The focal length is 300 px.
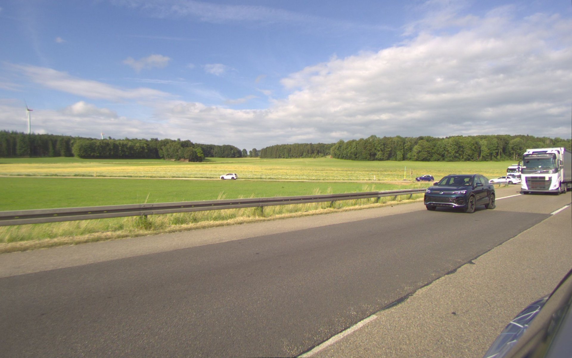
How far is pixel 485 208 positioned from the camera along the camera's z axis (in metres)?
14.0

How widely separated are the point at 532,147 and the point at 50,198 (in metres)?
50.1

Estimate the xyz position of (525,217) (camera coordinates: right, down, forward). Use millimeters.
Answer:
(8704, 1451, 10556)

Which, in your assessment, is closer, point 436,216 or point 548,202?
point 436,216

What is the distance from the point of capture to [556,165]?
78.4ft

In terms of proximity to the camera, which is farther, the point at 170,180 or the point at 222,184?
the point at 170,180

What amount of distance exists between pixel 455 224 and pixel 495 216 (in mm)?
3216

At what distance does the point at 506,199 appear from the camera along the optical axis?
1932 centimetres

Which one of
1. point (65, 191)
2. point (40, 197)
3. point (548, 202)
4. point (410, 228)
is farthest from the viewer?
point (65, 191)

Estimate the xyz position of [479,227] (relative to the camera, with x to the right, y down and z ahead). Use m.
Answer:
(5.84, 1.47, 8.76)

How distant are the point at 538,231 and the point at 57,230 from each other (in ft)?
49.7

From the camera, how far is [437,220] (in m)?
9.99

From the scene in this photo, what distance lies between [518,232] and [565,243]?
1250 mm

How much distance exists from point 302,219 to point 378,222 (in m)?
2.53

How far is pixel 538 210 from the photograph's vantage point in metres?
12.9

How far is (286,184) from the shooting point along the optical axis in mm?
62704

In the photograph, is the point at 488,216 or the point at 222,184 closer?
the point at 488,216

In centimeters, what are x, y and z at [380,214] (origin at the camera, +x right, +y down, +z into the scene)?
(396, 148, 1191)

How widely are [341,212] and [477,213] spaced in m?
5.39

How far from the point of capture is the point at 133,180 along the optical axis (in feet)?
244

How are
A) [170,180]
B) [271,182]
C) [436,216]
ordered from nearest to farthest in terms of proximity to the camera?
[436,216] < [271,182] < [170,180]

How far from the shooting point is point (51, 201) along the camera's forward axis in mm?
30719

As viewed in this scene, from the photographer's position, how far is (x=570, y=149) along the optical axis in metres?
27.0
